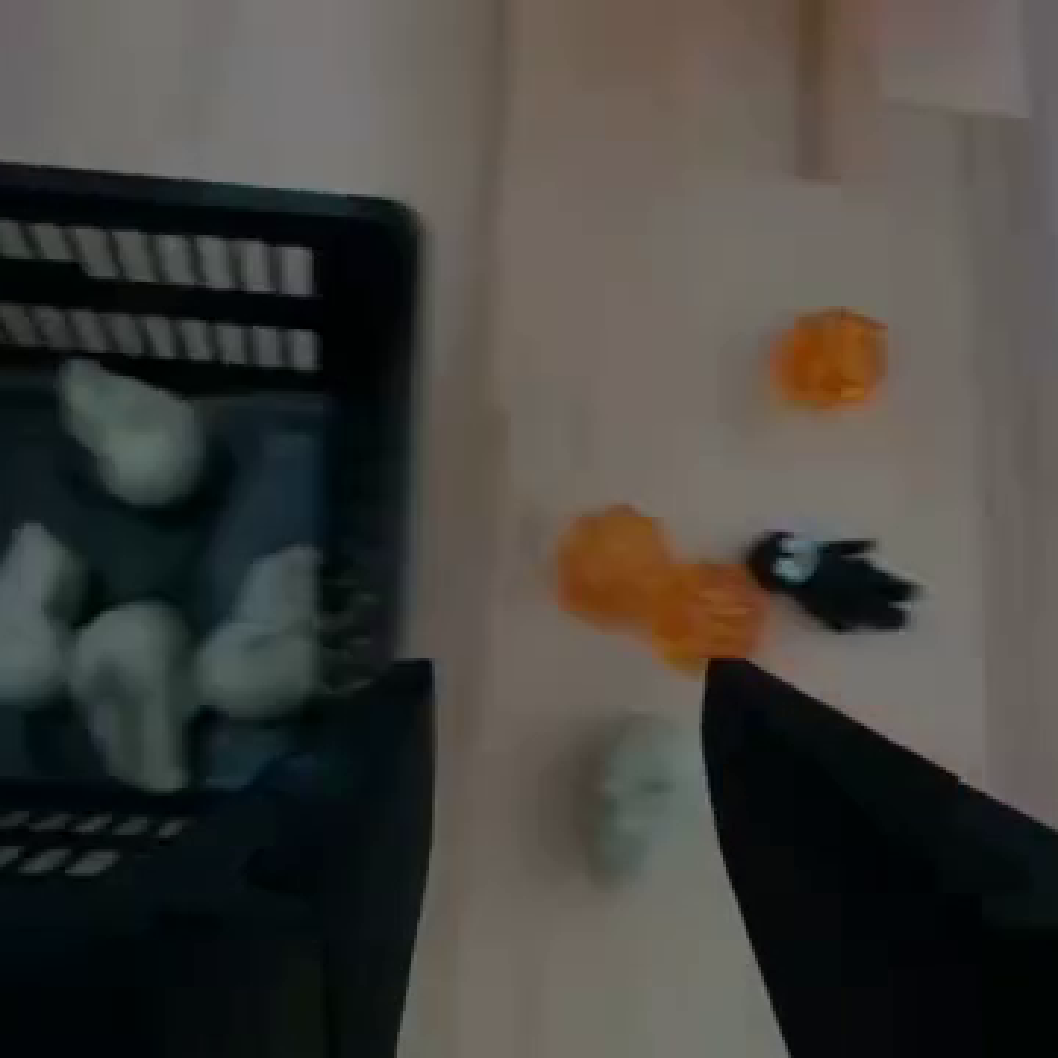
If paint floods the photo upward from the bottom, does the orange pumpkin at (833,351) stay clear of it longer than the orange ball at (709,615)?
Yes

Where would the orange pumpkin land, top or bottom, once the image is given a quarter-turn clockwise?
Bottom

